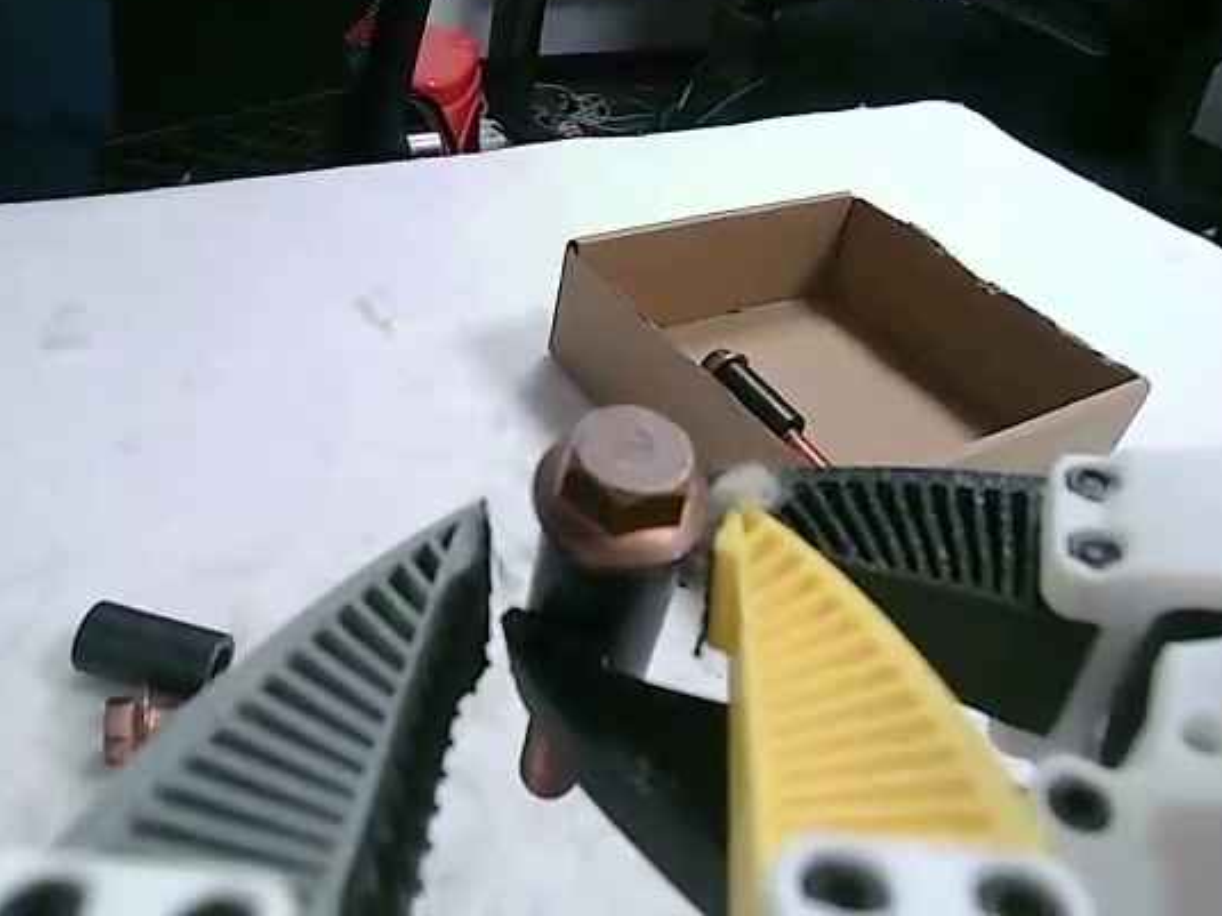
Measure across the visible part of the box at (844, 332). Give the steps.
Actual span ≈ 18.1 cm
Edges: (553, 330), (1067, 334)
Span in pixels = √((1067 - 553)² + (334 - 330)²) = 514 px
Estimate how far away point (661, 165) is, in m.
0.482
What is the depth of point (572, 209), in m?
0.436
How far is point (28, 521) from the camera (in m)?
0.266
